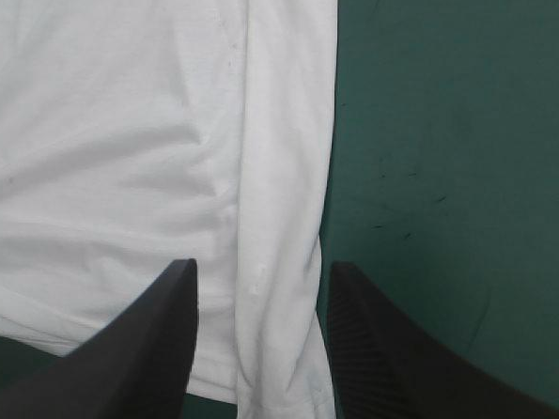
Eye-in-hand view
how far left or right do the fingers have to go to be in line with the cloth near (x=147, y=109)
Reply in plain English.
Roughly 8.8 centimeters left.
Would the cloth near (x=147, y=109) remain out ahead of the end effector after it moves 50 centimeters forward? Yes or no?
no
